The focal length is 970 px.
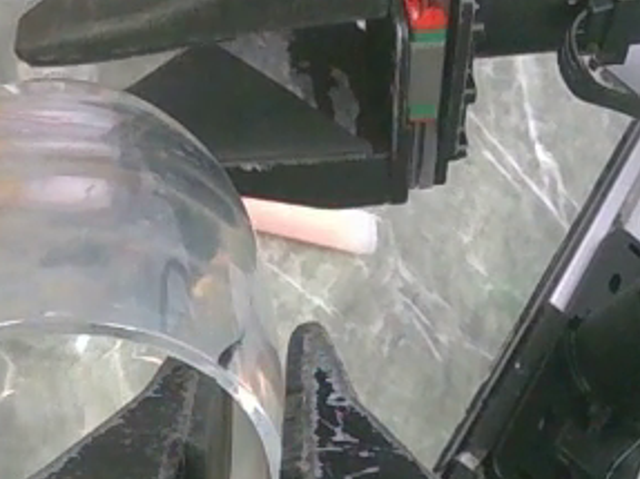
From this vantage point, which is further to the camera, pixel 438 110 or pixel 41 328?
pixel 438 110

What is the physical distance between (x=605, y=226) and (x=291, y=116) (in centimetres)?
38.3

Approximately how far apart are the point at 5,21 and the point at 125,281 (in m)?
0.372

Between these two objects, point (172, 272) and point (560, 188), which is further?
point (560, 188)

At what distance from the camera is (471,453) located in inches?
17.47

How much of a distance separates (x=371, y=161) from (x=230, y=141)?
0.034 meters

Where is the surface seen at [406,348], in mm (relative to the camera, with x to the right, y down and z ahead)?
(41, 52, 463)

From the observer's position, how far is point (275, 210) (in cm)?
45.4

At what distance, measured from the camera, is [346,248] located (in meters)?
0.472

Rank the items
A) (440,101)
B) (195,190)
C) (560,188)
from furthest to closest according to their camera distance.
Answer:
(560,188), (440,101), (195,190)

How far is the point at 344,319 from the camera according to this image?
45.5cm

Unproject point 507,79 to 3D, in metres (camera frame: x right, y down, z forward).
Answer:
(0.118, -0.102, 0.611)

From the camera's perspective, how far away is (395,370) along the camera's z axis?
1.485ft

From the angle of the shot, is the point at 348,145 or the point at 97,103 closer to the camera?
the point at 97,103

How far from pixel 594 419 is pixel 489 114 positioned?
0.666 feet

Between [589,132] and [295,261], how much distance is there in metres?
0.256

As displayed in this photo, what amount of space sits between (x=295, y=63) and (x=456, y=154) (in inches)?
1.83

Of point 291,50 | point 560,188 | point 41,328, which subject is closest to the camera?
point 41,328

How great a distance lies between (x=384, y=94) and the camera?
227 mm

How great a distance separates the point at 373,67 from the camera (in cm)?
23.4

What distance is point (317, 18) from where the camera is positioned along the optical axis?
202 millimetres

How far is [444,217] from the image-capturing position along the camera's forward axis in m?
0.522

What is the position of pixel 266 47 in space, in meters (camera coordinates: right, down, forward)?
(-0.014, -0.049, 0.244)
